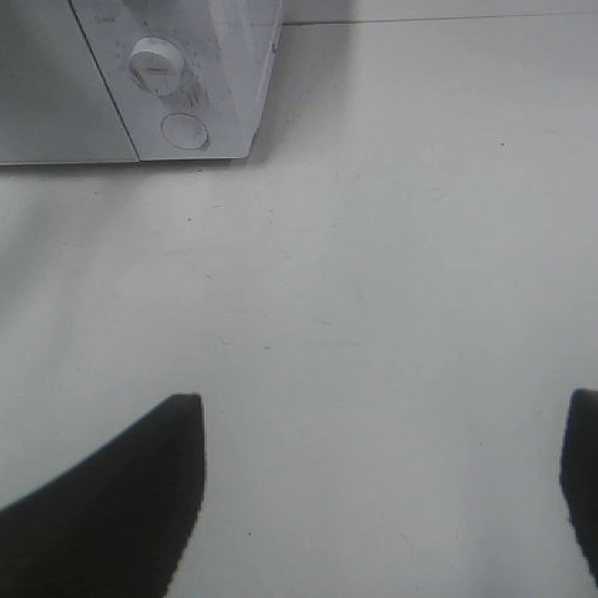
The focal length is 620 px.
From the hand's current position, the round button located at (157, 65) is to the left.
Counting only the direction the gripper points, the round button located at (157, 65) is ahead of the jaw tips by 36.3 cm.
